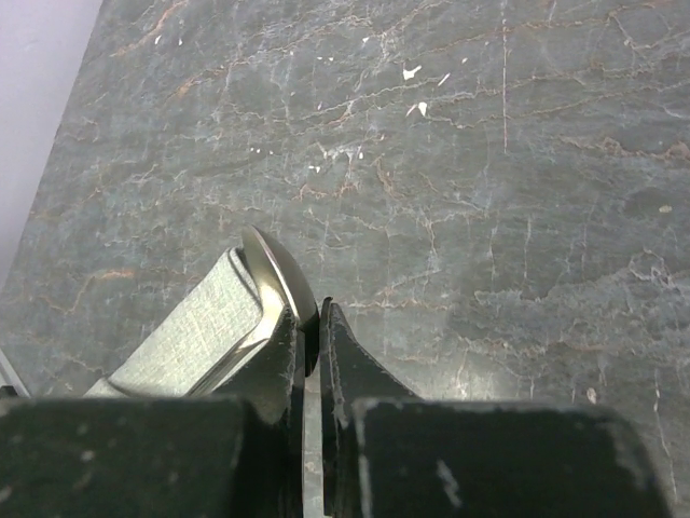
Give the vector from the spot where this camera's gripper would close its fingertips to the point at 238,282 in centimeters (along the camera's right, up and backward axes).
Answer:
(-5.0, 0.4, -11.1)

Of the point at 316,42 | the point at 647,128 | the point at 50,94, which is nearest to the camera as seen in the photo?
the point at 647,128

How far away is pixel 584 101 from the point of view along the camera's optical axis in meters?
0.202

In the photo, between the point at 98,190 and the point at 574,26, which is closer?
the point at 574,26

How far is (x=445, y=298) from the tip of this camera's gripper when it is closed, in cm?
9.0

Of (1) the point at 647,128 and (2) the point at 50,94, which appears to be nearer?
(1) the point at 647,128

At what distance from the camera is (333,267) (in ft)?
0.859

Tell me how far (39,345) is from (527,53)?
0.509 metres

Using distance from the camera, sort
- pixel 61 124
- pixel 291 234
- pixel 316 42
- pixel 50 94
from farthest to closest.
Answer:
pixel 50 94 → pixel 61 124 → pixel 316 42 → pixel 291 234

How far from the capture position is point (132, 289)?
382 mm

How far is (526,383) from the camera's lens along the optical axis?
192 millimetres

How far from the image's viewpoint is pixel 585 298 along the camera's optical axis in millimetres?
186

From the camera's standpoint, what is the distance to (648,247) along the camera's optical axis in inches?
7.01

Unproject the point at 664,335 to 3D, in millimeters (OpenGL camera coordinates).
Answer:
(113, -27, -170)

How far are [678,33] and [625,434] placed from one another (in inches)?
8.40

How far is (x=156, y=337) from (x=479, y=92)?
0.804ft

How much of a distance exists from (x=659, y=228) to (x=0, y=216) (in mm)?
733

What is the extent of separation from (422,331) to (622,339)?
0.081 meters

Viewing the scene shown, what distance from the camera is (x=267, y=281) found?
0.480 feet

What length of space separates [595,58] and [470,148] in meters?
0.062

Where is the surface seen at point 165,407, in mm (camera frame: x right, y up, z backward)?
(-13, -11, -33)

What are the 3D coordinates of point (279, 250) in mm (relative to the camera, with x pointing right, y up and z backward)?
(-20, 2, -142)

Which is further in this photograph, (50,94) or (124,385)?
(50,94)

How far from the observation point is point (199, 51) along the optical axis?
1.309 ft

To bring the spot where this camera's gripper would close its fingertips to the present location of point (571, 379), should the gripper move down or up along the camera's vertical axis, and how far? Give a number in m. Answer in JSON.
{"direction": "down", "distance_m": 0.029}

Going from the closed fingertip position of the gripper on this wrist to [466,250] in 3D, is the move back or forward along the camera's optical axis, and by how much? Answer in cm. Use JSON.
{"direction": "forward", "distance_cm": 7.0}

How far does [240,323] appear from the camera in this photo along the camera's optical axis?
261 mm
